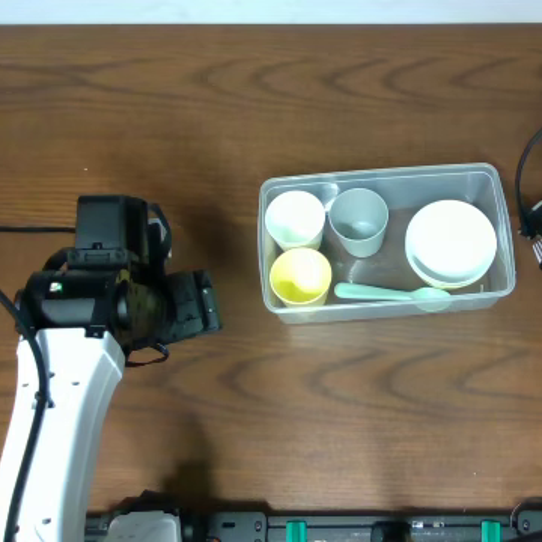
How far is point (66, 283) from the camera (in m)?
0.513
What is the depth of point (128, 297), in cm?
52.3
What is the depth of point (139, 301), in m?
0.550
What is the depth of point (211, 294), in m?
0.707
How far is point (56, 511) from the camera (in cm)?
41.9
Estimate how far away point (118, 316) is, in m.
0.517
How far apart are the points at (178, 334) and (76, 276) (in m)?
0.179
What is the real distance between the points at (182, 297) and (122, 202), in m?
0.135
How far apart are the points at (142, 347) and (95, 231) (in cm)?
15.7
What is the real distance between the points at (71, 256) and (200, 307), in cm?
16.5
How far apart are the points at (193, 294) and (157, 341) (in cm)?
5.9
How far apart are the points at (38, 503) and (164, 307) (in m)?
0.260
